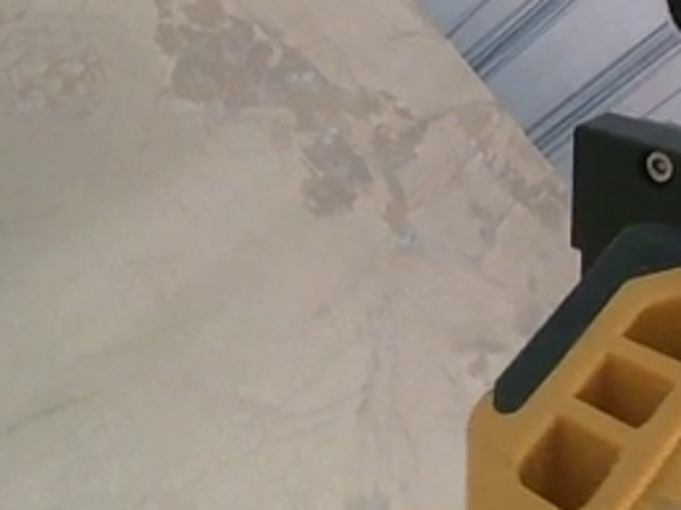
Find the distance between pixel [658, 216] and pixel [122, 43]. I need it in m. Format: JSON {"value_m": 0.380}
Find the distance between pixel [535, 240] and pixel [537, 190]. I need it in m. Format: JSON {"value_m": 0.046}
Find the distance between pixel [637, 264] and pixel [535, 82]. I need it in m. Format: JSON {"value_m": 0.629}
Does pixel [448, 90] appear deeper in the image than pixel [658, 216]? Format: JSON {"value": true}
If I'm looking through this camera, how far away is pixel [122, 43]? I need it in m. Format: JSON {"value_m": 0.495}
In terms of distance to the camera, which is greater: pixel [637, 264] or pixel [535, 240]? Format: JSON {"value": "pixel [535, 240]"}
